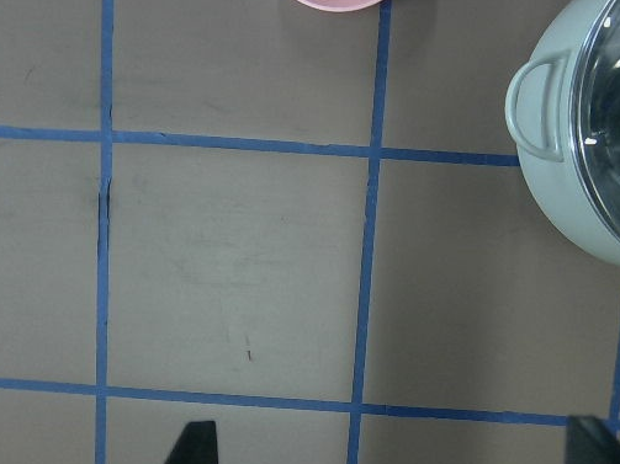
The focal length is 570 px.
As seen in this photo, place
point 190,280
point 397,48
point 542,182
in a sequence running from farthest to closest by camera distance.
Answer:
point 190,280
point 397,48
point 542,182

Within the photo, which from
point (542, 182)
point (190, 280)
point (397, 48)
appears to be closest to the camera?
point (542, 182)

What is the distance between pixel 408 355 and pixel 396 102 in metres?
0.228

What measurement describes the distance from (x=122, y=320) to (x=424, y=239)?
28.6cm

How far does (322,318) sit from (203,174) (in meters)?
0.168

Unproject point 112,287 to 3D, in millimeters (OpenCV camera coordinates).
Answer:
(-179, 50, 532)

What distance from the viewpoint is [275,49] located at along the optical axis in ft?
1.619

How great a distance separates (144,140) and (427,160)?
0.250m

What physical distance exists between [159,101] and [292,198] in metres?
0.144

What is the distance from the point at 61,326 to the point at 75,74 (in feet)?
0.751

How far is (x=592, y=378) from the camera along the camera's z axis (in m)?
0.510

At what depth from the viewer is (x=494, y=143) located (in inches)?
19.27

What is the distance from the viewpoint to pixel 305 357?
528 millimetres

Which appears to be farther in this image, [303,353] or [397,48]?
[303,353]

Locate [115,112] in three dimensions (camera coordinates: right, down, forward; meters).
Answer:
(-0.171, -0.105, 0.511)

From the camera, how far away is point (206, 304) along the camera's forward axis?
528 mm

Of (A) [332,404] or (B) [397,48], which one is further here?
(A) [332,404]

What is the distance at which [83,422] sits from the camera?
552mm

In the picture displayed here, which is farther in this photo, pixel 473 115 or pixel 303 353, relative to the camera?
pixel 303 353

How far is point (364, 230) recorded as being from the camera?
509mm

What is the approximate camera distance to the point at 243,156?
507 mm

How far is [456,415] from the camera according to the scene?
1.720 feet

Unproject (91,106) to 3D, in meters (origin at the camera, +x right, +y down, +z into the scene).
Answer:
(-0.191, -0.111, 0.511)
